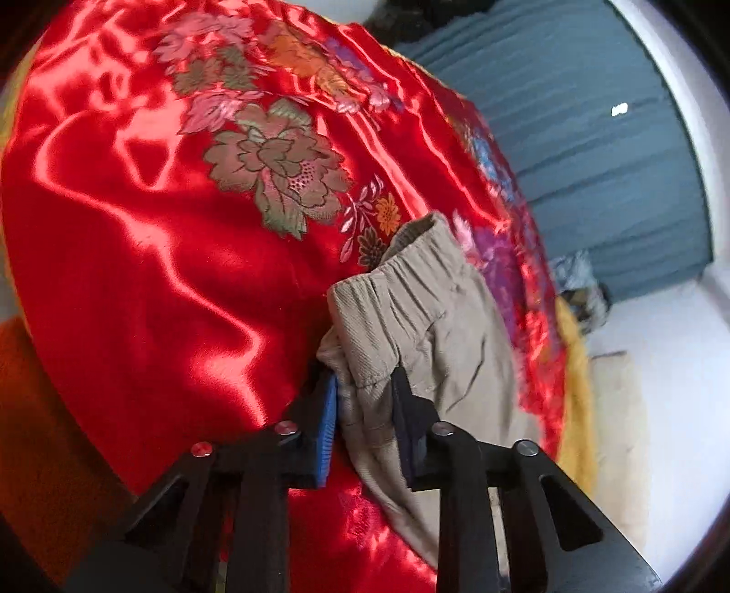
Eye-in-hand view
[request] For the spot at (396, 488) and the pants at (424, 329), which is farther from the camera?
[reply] The pants at (424, 329).
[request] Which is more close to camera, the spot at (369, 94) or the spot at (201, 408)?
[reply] The spot at (201, 408).
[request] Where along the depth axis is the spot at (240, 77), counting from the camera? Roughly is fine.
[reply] ~0.12 metres.
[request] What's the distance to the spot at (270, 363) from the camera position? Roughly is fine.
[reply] ~0.09 metres.
